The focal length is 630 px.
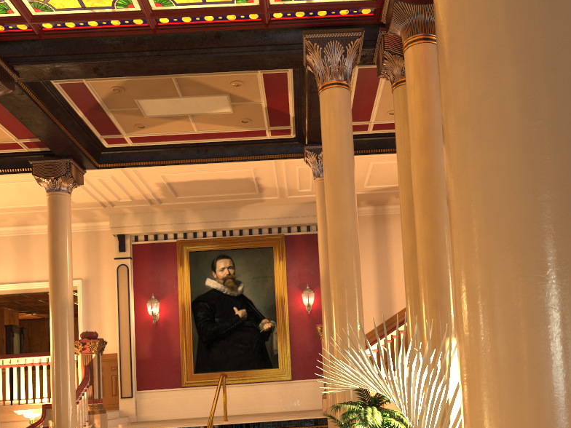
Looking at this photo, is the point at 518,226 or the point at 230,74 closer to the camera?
the point at 518,226

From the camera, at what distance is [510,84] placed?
48.1 inches

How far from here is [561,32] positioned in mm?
1219

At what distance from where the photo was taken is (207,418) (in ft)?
44.1

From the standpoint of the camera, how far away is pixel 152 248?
15.3 metres

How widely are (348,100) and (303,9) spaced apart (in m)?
1.07

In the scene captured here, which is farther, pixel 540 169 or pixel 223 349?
pixel 223 349

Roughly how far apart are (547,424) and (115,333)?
48.8 feet

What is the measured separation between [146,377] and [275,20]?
9484 mm

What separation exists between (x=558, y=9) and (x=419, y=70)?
5.38 metres

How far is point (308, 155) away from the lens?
10471 millimetres

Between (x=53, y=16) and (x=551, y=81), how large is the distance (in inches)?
281

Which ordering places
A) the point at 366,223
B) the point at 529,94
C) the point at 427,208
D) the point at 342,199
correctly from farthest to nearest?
1. the point at 366,223
2. the point at 342,199
3. the point at 427,208
4. the point at 529,94

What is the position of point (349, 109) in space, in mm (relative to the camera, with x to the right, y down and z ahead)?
(706, -1128, 7354)

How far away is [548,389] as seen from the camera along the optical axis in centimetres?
106

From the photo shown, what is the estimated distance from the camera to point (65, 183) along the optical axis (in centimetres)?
1054

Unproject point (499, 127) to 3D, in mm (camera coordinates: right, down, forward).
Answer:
(398, -159, 1212)

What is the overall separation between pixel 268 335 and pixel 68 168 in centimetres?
619

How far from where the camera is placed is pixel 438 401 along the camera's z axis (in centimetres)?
159

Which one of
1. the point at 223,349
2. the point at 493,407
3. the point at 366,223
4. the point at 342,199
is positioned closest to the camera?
the point at 493,407

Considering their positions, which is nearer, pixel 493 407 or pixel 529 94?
pixel 493 407

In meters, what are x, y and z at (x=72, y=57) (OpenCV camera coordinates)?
(-2.40, -1.70, 7.80)

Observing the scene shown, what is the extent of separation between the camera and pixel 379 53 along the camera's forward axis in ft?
25.0
